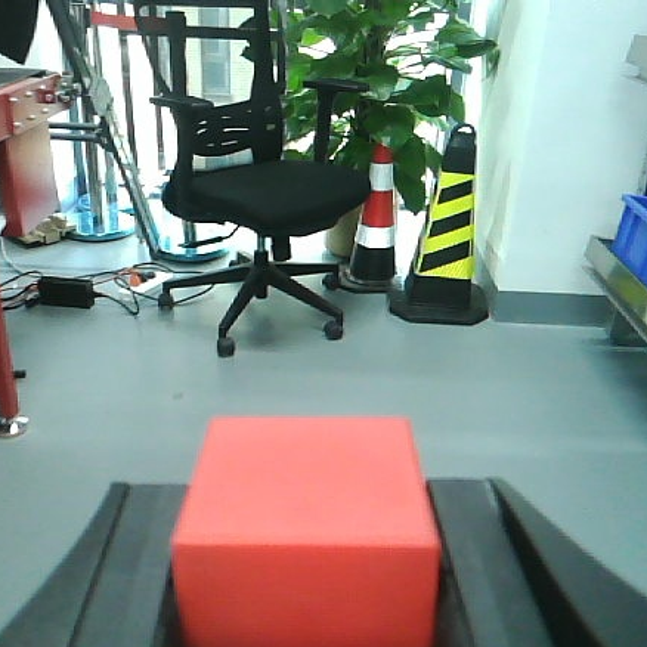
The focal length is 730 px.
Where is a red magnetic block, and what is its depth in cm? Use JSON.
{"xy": [306, 542], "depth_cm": 8.3}
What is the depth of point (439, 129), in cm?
275.1
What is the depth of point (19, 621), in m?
0.087
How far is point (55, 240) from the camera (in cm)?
296.7
